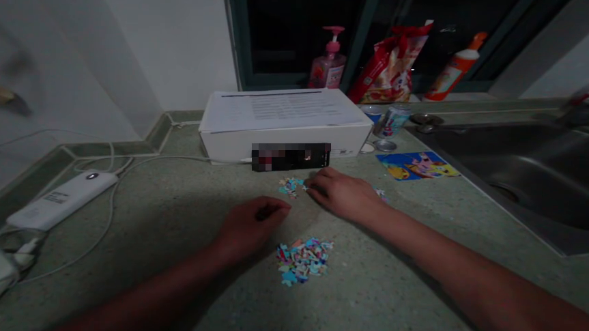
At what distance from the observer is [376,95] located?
61.7cm

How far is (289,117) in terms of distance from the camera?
0.43m

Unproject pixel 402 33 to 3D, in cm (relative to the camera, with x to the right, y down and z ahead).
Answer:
(27.3, -43.9, 51.4)

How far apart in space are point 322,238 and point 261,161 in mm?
211

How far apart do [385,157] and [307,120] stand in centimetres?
23.9

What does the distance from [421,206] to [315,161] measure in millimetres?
225

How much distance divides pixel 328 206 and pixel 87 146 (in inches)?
21.42

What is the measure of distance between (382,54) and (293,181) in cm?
51.9

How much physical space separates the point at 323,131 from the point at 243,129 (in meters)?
0.16

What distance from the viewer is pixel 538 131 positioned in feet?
2.38

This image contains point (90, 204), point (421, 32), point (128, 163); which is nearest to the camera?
point (90, 204)

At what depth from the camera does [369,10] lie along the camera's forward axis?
1.702 ft

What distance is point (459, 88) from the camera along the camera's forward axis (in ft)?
2.76

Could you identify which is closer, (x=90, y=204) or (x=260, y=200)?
(x=260, y=200)

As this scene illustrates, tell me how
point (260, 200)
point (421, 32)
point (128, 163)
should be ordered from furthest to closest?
point (421, 32), point (128, 163), point (260, 200)

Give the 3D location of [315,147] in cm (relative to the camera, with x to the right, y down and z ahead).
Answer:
(4.5, -5.3, 45.8)

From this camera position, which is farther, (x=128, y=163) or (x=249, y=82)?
(x=249, y=82)

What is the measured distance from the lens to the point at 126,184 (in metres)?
0.41

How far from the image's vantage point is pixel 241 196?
41.2 centimetres

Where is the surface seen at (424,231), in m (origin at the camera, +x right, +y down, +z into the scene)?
(0.173, 0.116, 0.309)

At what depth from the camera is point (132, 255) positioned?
31.7 cm

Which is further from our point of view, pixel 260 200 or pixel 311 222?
pixel 311 222

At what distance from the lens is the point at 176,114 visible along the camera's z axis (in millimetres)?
596
